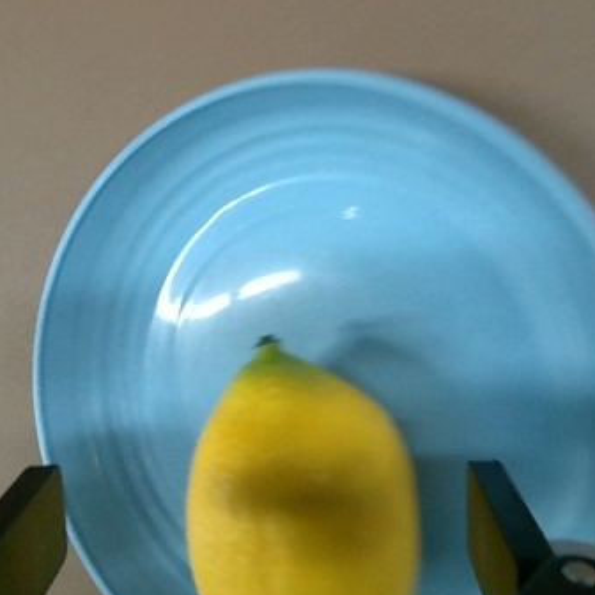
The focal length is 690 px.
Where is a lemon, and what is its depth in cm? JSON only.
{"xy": [301, 494], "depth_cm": 16.9}
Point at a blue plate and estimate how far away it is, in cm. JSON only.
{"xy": [503, 309], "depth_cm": 19.2}
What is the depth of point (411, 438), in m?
0.207
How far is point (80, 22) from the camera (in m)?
0.258
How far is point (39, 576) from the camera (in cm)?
13.5
